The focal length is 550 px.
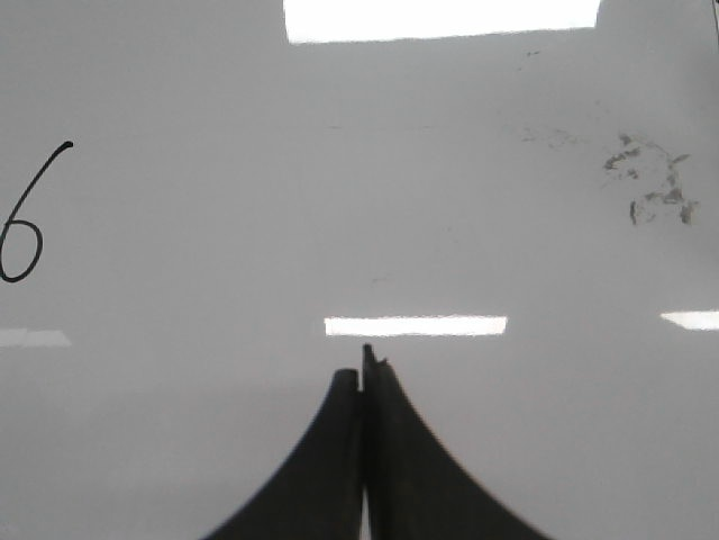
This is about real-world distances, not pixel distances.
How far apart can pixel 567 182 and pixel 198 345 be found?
236mm

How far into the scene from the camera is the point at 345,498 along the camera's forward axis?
0.070 meters

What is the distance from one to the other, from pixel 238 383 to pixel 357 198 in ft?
0.417

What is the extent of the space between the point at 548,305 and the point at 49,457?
0.293m

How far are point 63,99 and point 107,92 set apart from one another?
0.090 feet

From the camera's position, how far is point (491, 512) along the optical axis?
6.6cm

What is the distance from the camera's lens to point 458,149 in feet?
1.087

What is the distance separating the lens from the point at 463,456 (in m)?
0.293

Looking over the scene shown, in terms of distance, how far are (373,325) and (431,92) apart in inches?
5.77

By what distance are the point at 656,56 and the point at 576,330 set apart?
0.176m

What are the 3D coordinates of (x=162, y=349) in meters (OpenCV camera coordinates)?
(-0.117, 0.053, 0.321)

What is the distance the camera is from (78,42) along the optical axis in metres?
0.350

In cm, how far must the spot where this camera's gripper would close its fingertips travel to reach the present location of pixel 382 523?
4.5

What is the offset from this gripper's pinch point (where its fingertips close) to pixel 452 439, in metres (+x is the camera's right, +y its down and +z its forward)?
(0.047, 0.067, 0.183)

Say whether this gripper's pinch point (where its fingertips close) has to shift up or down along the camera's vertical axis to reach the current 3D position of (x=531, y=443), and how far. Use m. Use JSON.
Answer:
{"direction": "down", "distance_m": 0.067}

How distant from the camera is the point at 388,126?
0.335 meters

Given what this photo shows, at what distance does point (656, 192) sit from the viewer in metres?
0.322

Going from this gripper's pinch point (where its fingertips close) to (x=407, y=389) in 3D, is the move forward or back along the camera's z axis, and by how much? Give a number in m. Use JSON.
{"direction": "forward", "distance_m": 0.191}

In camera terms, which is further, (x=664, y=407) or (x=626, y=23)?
(x=626, y=23)

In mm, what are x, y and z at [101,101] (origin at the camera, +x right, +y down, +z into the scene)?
(-162, -96, 343)

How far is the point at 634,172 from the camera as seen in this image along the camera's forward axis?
325 mm

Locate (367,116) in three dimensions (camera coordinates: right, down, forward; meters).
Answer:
(0.003, -0.087, 0.337)

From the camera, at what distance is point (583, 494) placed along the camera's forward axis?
28.7 centimetres
